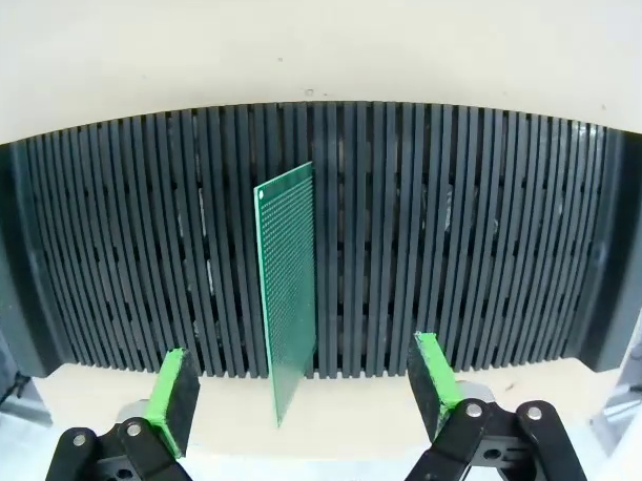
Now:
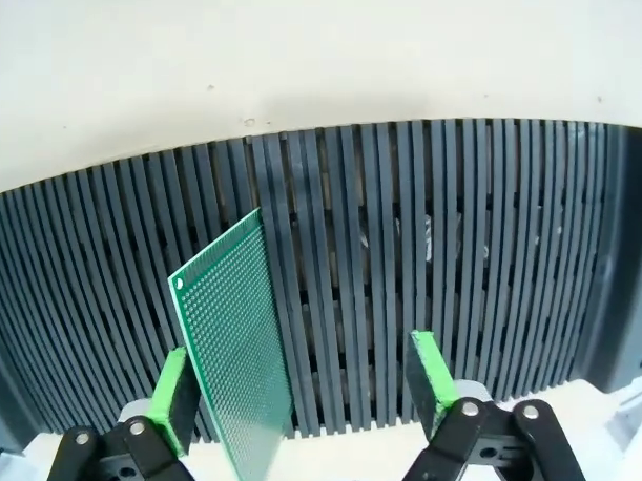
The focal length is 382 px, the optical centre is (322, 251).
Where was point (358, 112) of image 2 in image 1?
[400, 96]
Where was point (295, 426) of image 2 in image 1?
[315, 367]
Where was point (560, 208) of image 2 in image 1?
[561, 193]
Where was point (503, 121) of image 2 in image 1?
[517, 114]
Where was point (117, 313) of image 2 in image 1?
[171, 242]
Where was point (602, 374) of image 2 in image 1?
[593, 354]
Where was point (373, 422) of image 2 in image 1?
[385, 371]
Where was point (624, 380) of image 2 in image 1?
[613, 362]
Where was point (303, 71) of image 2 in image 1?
[358, 57]
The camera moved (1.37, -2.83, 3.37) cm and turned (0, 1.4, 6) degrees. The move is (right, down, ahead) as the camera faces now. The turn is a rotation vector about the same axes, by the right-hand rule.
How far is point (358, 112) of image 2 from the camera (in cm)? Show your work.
In image 1: (400, 96)
Lens distortion: too large to triangulate
Estimated depth ≈ 17.7 cm
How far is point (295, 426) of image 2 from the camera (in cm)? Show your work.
In image 1: (315, 367)
Lens distortion: too large to triangulate
Estimated depth ≈ 22.7 cm
